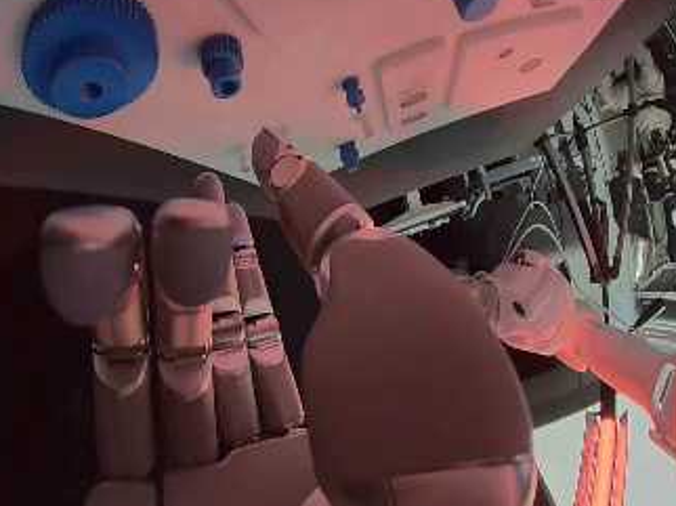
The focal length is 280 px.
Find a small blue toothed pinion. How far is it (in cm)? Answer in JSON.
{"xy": [223, 64], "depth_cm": 11.9}
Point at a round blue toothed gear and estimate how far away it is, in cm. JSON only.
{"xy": [89, 47], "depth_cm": 7.5}
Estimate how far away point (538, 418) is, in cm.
199.3
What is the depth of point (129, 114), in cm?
14.1
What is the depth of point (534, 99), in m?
0.281
